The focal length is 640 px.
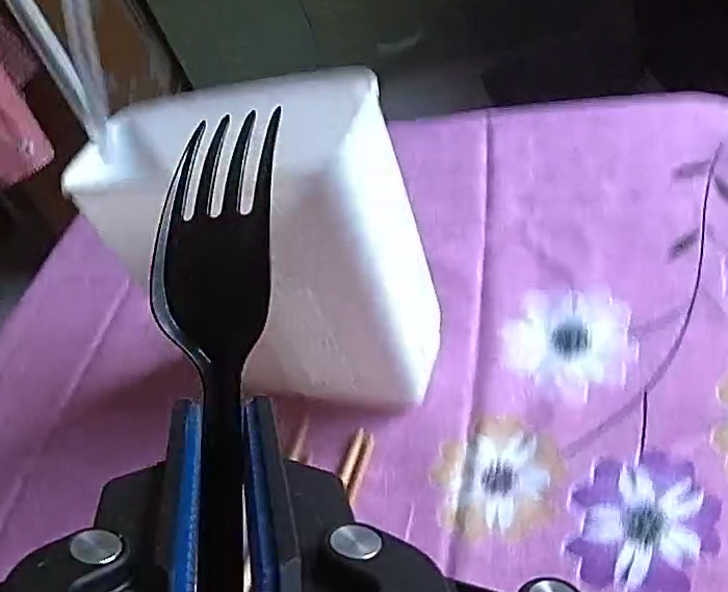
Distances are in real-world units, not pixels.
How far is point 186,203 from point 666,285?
0.28 m

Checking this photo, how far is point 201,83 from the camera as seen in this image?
1835 mm

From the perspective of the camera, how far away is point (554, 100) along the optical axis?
1.66 metres

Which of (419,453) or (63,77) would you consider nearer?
(419,453)

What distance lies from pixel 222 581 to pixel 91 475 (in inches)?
11.46

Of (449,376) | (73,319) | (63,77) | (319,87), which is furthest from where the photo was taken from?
(63,77)

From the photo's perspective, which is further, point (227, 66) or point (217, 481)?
point (227, 66)

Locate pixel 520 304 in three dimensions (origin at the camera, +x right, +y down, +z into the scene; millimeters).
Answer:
(87, 5, 349)

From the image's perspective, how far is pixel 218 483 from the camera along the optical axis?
0.362 feet

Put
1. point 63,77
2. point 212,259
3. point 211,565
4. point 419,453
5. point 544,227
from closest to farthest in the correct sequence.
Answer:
1. point 211,565
2. point 212,259
3. point 419,453
4. point 544,227
5. point 63,77

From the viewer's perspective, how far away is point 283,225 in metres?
0.24

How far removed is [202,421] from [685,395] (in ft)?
0.82

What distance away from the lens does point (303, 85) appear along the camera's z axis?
0.26m

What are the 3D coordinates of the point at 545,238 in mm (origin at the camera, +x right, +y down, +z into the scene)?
(111, -33, 377)

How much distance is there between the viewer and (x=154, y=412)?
369mm

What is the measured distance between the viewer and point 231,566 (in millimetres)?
99

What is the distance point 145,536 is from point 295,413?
0.847 feet

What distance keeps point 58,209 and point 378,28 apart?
1.03m

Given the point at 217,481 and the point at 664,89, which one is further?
the point at 664,89

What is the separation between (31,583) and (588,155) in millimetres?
419

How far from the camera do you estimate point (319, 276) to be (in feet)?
0.84

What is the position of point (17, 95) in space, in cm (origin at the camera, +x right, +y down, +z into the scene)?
(-70.6, -42.3, 114.3)

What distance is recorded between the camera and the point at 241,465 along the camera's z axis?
11.4cm
